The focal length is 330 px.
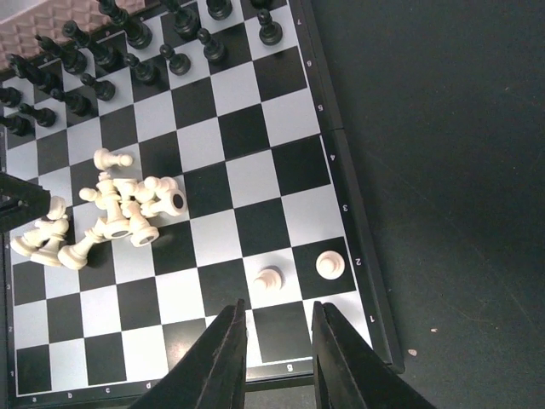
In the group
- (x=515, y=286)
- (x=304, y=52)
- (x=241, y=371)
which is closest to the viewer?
(x=241, y=371)

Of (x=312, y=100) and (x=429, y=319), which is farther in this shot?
(x=312, y=100)

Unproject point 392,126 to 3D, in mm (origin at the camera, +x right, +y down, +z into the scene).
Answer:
(77, -50, 209)

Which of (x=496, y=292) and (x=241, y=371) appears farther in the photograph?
(x=496, y=292)

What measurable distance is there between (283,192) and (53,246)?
169 millimetres

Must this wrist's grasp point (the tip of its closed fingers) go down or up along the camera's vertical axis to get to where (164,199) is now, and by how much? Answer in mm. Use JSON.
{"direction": "up", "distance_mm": 37}

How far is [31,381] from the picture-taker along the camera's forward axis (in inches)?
9.36

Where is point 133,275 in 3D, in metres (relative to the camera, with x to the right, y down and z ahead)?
(-0.092, 0.048, 0.226)

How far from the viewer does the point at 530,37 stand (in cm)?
19.5

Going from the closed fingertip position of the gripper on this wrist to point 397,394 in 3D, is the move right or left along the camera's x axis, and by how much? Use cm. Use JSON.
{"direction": "right", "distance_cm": 1.7}

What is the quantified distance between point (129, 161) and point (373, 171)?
0.165 metres

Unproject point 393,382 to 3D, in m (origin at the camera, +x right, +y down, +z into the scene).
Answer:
(0.020, 0.028, 0.053)

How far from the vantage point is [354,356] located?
0.201 ft

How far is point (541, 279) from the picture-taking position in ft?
0.582

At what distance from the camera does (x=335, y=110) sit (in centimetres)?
20.6

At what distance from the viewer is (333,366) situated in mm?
66

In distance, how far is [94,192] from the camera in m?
0.224

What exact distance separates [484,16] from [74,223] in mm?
309

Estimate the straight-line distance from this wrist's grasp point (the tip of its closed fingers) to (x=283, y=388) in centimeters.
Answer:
12.1

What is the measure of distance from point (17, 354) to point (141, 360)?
10.8 centimetres

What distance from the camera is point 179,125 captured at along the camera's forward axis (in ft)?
0.762

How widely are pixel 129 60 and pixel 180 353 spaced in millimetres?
196

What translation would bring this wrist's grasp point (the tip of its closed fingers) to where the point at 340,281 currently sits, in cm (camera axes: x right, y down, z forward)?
(3.8, 1.0, 9.4)

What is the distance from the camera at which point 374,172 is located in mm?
208

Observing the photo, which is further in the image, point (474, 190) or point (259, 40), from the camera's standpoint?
point (259, 40)

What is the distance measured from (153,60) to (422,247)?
0.226m

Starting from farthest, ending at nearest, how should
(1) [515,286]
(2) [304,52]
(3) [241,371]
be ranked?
(2) [304,52] → (1) [515,286] → (3) [241,371]
